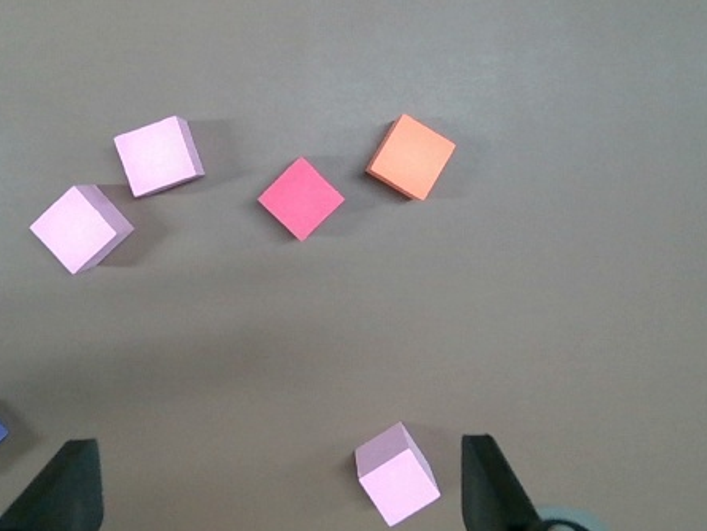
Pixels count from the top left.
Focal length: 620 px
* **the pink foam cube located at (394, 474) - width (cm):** 6.5
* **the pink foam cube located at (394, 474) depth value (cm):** 61.2
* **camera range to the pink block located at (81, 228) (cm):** 57.8
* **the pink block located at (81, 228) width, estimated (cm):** 7.1
